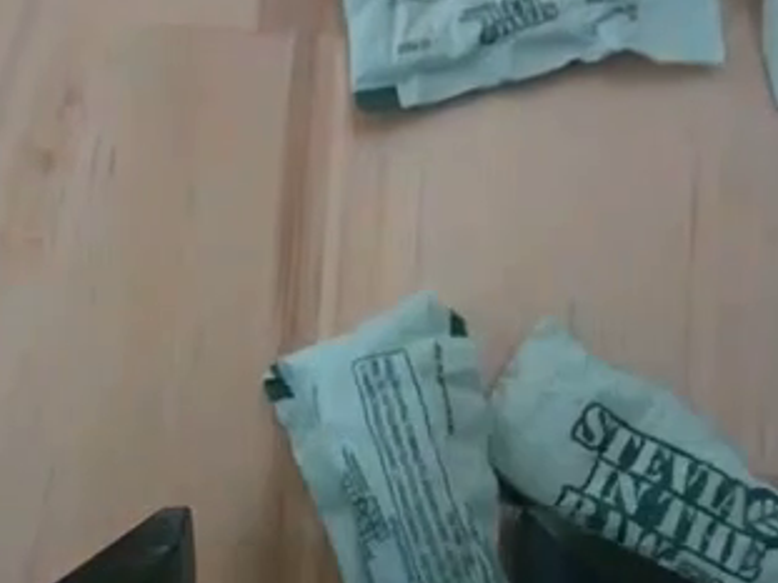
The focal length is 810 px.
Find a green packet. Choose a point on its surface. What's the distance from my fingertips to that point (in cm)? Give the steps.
Where the fingertips would meet: pixel (359, 550), depth ≈ 11.0 cm
Green packet: pixel (469, 16), depth ≈ 12.3 cm
Forward = object depth - fingertip depth = 12.3 - 11.0 = 1.3 cm
Right of the fingertips ≈ 1.8 cm
Down from the fingertips ≈ -7.9 cm
Distance = √(forward² + right² + down²) = √(1.3² + 1.8² + (-7.9)²) = 8.2 cm
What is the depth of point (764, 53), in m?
0.121
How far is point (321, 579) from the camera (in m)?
0.112
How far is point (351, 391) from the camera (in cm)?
11.1
